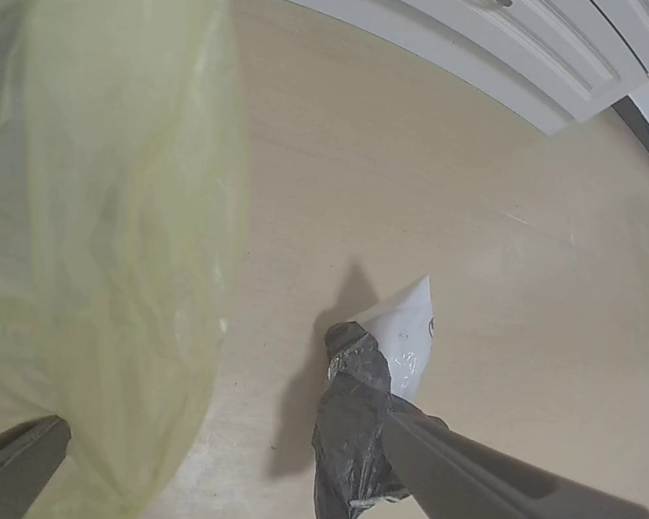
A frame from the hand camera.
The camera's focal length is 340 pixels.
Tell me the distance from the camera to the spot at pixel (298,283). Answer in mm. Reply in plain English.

340 mm from the camera.

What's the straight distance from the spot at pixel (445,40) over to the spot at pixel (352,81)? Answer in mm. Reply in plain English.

I'd say 207 mm.

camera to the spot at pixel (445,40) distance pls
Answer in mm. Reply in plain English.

514 mm or so.

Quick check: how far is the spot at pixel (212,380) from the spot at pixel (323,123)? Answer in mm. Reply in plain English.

Straight line: 319 mm.

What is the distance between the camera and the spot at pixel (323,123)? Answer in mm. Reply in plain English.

410 mm from the camera.

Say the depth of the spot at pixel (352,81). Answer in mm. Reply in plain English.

The depth is 458 mm.

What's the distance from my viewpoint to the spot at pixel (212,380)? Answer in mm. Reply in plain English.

Around 276 mm.

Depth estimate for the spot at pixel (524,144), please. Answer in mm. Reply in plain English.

Looks like 645 mm.

